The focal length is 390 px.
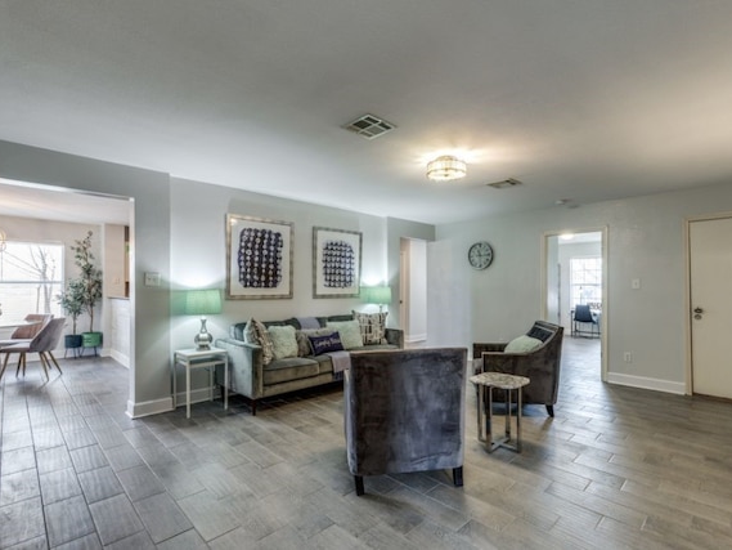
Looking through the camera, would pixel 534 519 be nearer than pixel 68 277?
Yes

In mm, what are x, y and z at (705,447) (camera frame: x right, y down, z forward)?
(2601, 1321, 2870)

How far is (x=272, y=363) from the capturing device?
399 centimetres

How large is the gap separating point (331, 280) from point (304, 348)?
4.12ft

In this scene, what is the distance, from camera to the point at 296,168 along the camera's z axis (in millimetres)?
3708

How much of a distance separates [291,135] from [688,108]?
8.64 feet

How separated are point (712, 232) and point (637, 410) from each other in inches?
86.7

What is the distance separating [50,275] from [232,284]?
14.6 ft

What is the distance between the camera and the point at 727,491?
2246mm

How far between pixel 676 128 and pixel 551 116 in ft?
3.18

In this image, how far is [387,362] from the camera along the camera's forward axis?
225 centimetres

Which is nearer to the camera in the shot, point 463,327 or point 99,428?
point 99,428

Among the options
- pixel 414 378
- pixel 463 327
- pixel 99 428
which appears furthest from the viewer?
pixel 463 327

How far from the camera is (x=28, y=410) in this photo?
3.95 metres

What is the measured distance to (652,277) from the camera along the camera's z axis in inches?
179

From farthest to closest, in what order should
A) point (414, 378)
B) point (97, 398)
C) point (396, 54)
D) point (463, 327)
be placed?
point (463, 327)
point (97, 398)
point (414, 378)
point (396, 54)

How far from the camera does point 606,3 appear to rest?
4.91 ft

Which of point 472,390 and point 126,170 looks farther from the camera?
point 472,390

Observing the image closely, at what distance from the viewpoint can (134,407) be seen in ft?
12.2

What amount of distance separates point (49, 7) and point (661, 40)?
2.62 m

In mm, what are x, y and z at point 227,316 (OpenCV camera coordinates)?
(-1582, 473, 4490)

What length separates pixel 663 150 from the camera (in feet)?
10.0

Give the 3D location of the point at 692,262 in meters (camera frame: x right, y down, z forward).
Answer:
(3.76, -0.15, 4.32)
